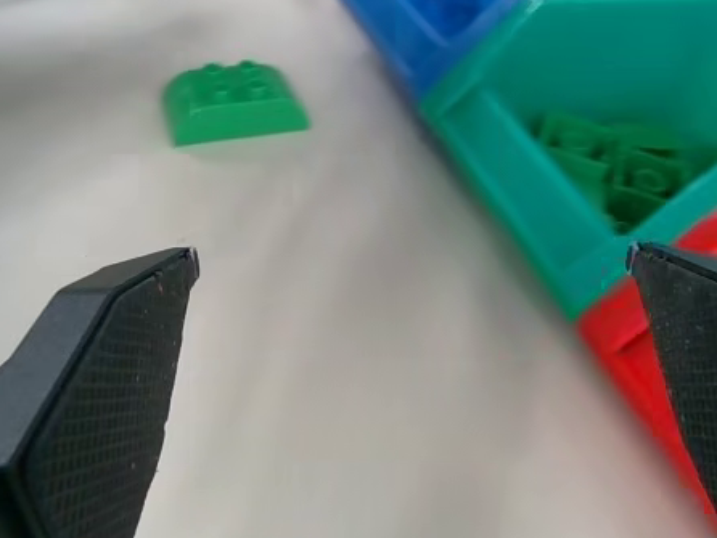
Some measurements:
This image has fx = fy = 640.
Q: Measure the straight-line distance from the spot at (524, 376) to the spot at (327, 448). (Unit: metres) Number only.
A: 0.070
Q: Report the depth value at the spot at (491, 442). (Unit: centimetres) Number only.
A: 19.3
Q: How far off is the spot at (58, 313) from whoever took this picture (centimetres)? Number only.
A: 7.2
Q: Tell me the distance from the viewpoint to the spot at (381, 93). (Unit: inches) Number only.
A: 12.4
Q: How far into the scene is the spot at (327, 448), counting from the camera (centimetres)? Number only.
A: 18.7
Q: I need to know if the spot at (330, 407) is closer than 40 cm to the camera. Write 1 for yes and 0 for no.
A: 1
